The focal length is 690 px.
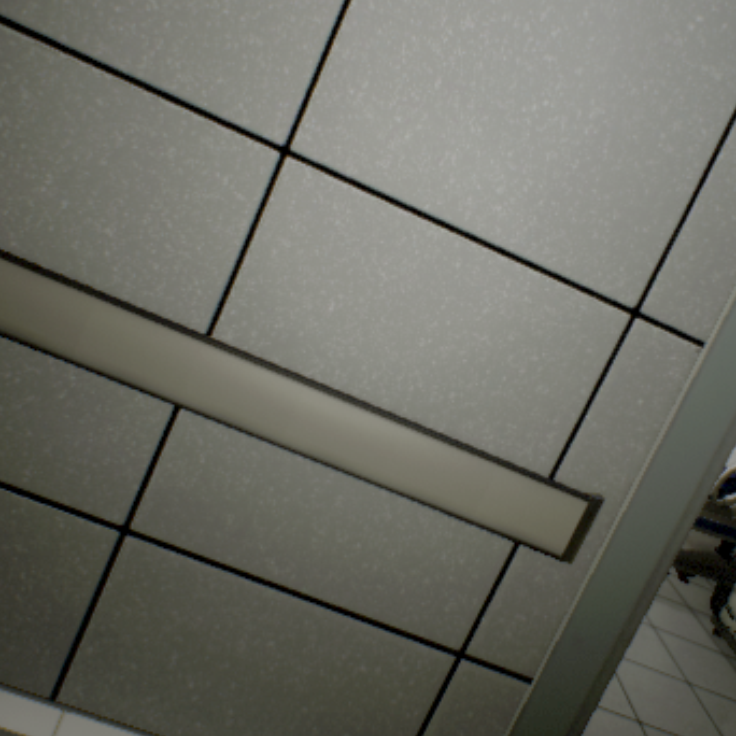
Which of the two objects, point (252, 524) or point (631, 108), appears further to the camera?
point (252, 524)

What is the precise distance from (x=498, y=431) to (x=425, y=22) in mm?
976

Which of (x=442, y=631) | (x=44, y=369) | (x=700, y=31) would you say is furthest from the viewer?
(x=442, y=631)

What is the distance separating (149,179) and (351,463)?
0.80 m

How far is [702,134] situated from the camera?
1523 mm

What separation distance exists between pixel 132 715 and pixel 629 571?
1.34 m

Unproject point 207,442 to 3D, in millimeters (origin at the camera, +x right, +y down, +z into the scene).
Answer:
(-377, 174, 1739)

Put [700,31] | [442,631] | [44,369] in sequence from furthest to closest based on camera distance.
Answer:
[442,631] > [44,369] > [700,31]

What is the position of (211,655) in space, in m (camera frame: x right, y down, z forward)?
(-0.39, 0.73, 1.87)

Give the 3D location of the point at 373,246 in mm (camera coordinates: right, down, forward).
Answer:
(21, -290, 1615)

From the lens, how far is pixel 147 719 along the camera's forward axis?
1.92 metres

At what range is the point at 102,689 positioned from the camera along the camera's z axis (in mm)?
1899

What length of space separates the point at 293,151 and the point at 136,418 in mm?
737

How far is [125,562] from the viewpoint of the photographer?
5.96ft

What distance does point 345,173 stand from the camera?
5.18ft

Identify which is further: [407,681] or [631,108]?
[407,681]

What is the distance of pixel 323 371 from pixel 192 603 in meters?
0.69

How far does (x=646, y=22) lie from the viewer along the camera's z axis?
147 centimetres

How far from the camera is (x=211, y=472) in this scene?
1756 mm

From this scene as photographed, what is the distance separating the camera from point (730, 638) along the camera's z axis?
13.2 feet

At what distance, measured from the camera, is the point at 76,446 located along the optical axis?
1.75m

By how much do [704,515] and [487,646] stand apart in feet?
10.3

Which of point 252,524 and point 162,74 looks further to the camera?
point 252,524
